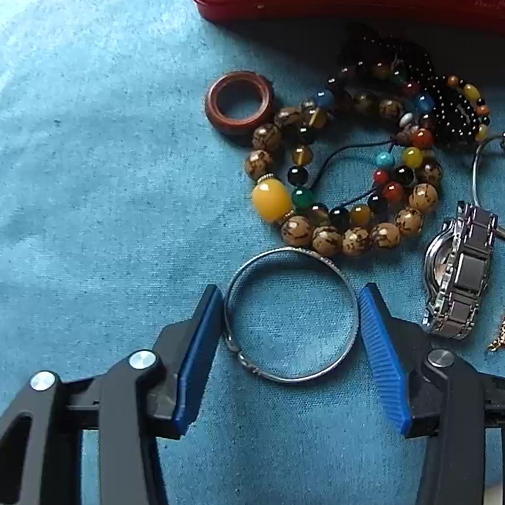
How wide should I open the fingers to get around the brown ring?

The real-world width of the brown ring is close to 2.9 centimeters.

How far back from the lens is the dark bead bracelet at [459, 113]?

Measured from the camera, the dark bead bracelet at [459, 113] is 13.4 centimeters away.

